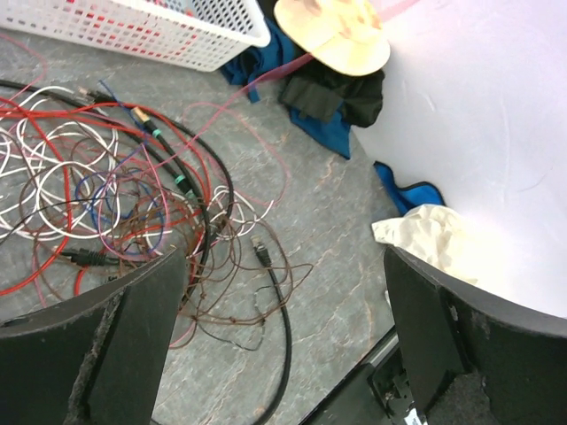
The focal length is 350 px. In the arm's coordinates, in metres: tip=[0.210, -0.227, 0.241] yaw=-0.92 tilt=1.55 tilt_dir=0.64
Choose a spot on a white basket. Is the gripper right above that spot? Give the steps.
White basket: at (156, 30)
Spot straight below the gripper: (115, 365)
Gap right in the image: about -0.084 m (measured in the arm's xy plane; from this camera angle, the point appears right of the landing spot)
Gap up in the image: about 0.343 m
Image right, in the arm's axes = (cos(yaw), sin(yaw)) = (cos(-0.92), sin(-0.92)) = (0.606, -0.796)
Image up, in the arm's axes = (-sin(yaw), cos(yaw)) = (0.796, 0.606)
Move = gap right * image right + gap up * image up = -0.084 * (0.606, -0.796) + 0.343 * (0.796, 0.606) = (0.222, 0.275) m
New position = tip + move = (0.210, -0.227) + (0.222, 0.275) = (0.432, 0.048) m
Length of the move = sqrt(0.222^2 + 0.275^2) = 0.353 m
Lined up (within 0.02 m)? 0.353 >= 0.02, so no
